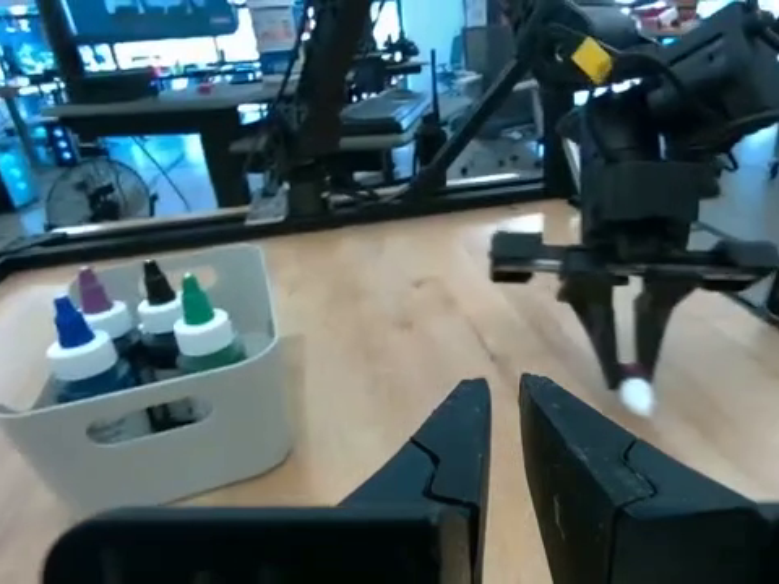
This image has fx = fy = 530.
The small bottle near 206,338 within 11 centimetres of the fingers' ends? Write 1 for yes and 0 for no.

0

Where does the ribbed white cap near 83,362 sit laterally compared with the fingertips? In cm, please. No need to be exact.

Left: 19 centimetres

Along the line the hand is pointing, how far ahead of the fingertips does the ribbed white cap near 83,362 lie? In cm, please. No need to be exact.

13 centimetres

